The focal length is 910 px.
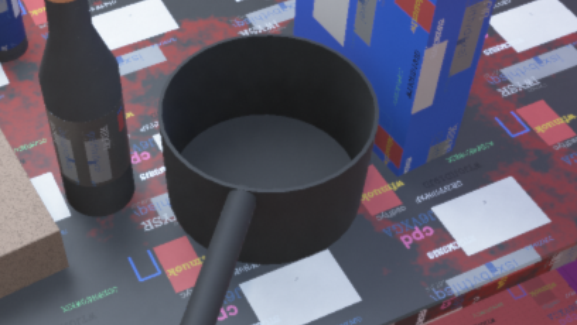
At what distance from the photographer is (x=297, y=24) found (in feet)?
2.759

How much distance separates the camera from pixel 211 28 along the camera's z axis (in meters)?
0.913

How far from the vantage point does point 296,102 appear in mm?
816

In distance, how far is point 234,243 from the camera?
617 millimetres

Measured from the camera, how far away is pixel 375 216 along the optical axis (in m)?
0.768

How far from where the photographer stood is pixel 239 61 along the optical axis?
78.2 cm

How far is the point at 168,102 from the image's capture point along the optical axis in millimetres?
736

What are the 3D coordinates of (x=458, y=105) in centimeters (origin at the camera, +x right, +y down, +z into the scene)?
(13.7, -4.6, 77.1)

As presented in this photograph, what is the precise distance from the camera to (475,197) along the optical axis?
787 mm

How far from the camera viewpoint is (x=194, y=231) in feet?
2.398
